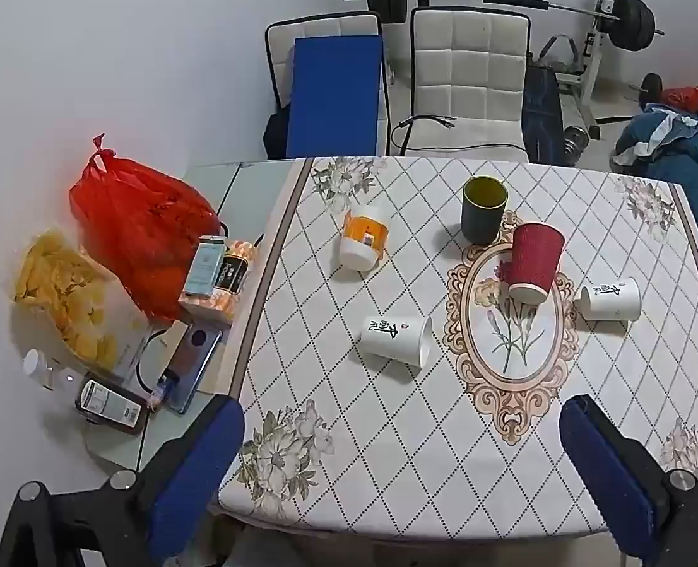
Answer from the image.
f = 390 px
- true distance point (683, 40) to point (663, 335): 242 cm
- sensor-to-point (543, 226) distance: 53 cm
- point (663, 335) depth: 48 cm
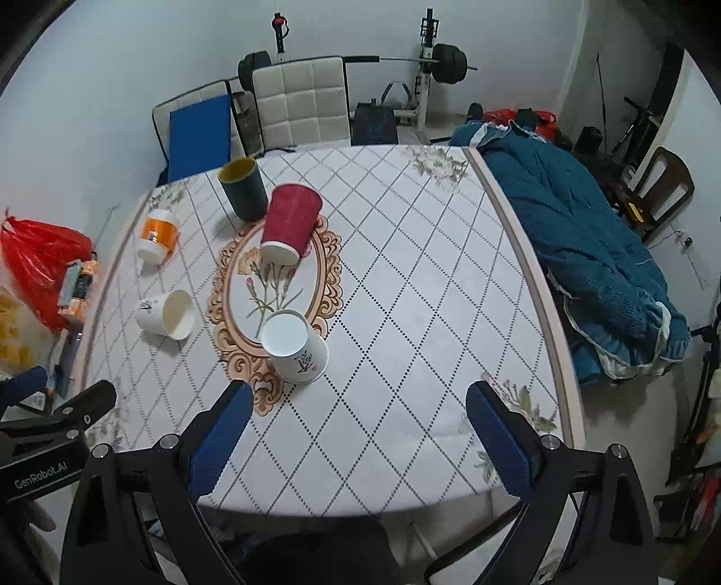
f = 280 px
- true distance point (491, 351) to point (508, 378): 4 cm
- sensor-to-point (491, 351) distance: 31 cm
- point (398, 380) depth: 30 cm
